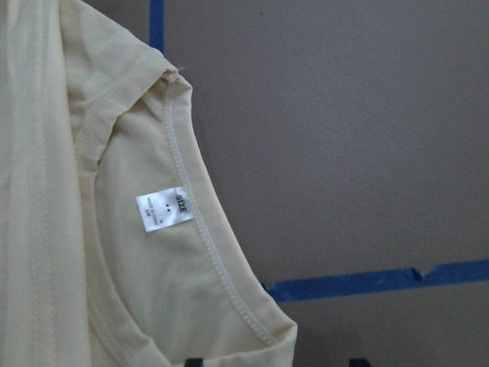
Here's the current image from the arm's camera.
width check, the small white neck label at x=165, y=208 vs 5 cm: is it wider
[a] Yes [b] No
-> [b] No
